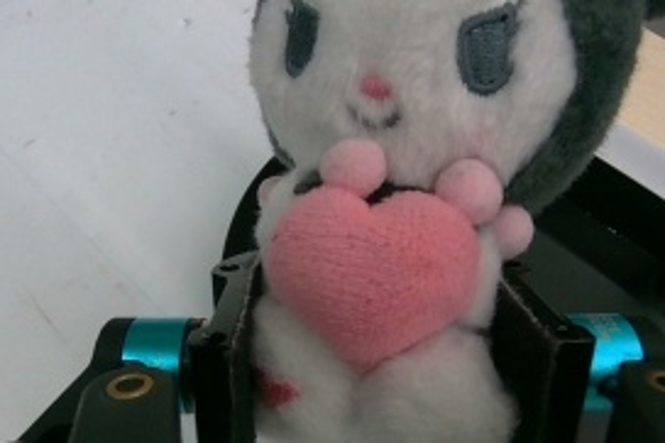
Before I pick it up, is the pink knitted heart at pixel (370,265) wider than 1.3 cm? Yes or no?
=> Yes.
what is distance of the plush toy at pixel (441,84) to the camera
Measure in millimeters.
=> 74 mm.
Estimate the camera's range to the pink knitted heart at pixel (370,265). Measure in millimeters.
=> 72 mm.
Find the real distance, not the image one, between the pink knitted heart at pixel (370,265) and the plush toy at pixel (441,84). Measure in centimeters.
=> 2.7 cm.
